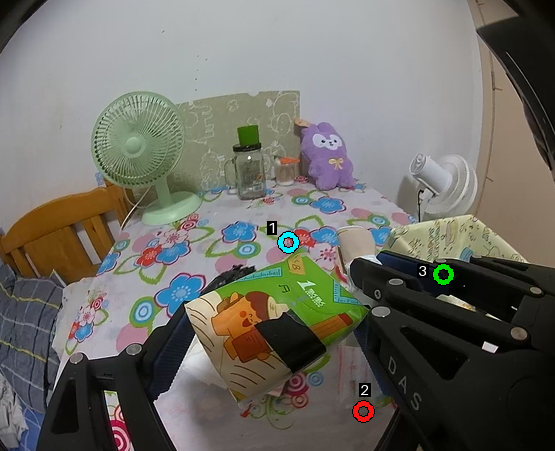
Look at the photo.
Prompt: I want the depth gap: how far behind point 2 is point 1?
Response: 25.2 centimeters

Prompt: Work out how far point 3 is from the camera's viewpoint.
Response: 9.2 centimeters

